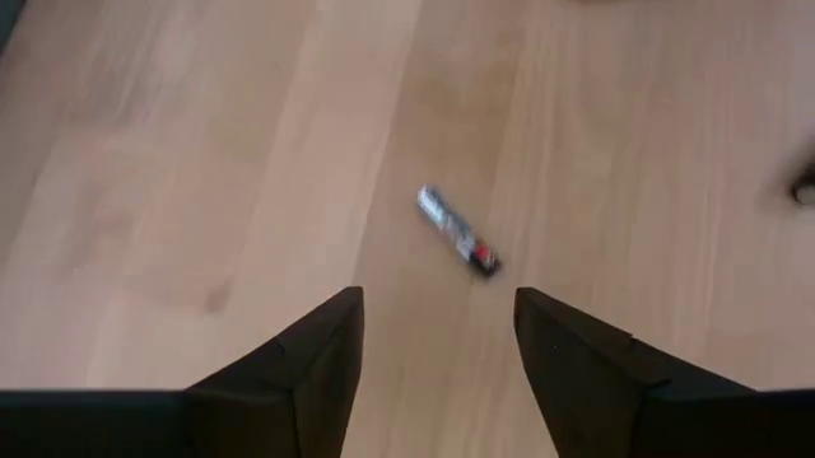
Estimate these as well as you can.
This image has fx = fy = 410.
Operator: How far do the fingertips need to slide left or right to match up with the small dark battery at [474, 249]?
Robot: right by 1.5 centimetres
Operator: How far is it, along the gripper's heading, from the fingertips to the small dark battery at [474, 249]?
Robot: about 5.4 centimetres
